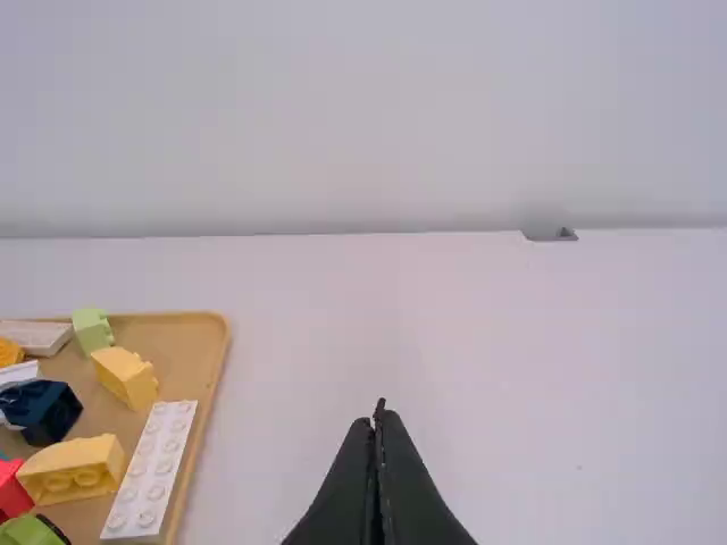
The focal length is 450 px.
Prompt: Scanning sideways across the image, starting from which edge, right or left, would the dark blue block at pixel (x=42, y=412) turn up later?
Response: right

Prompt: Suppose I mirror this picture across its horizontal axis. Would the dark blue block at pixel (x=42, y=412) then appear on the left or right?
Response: left

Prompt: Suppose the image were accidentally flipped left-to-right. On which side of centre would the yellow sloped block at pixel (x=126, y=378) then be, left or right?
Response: right

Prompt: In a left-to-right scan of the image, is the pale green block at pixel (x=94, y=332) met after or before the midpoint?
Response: before

